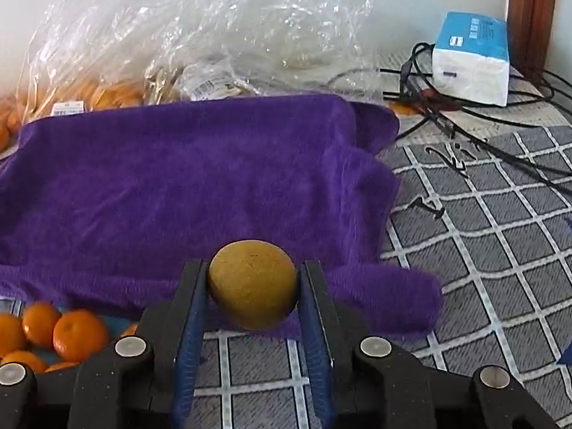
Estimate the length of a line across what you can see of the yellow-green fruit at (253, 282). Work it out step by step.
Physical size ≈ 2.5 cm
Endpoints: (253, 240), (253, 329)
Size in the image = 329 - 240 = 89 px
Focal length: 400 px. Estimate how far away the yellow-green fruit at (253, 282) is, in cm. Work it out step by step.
Distance = focal length · physical size / size in the image = 400 · 2.5 / 89 = 11.2 cm
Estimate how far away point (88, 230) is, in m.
0.316
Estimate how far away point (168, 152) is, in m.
0.382
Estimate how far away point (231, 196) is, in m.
0.324
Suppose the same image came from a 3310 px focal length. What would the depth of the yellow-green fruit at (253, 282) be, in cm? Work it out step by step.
Distance = focal length · physical size / size in the image = 3310 · 2.5 / 89 = 93.0 cm
